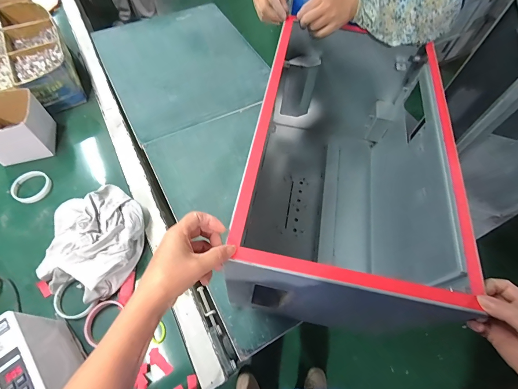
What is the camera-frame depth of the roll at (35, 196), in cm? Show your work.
Opposite edges: (10, 187), (52, 187)
True span parallel to the image plane ~ 10.3 cm
Apparent span = 52 - 10 = 42 px
Focal length ~ 290 px
Depth = focal length * true span / apparent span = 290 * 10.3 / 42 = 71.1 cm
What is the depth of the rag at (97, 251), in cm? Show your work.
Opposite edges: (91, 192), (90, 303)
True span parallel to the image plane ~ 23.9 cm
Apparent span = sqrt((91 - 90)**2 + (303 - 192)**2) = 111 px
Depth = focal length * true span / apparent span = 290 * 23.9 / 111 = 62.4 cm
